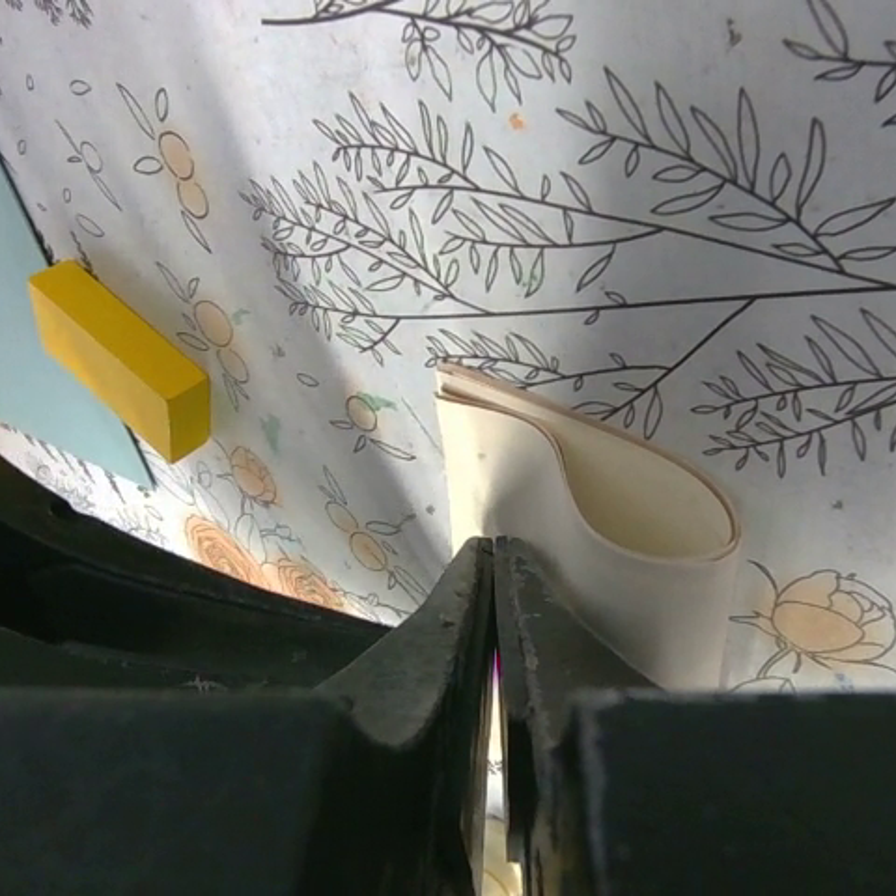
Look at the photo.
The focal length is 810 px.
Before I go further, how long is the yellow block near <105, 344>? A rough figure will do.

56 millimeters

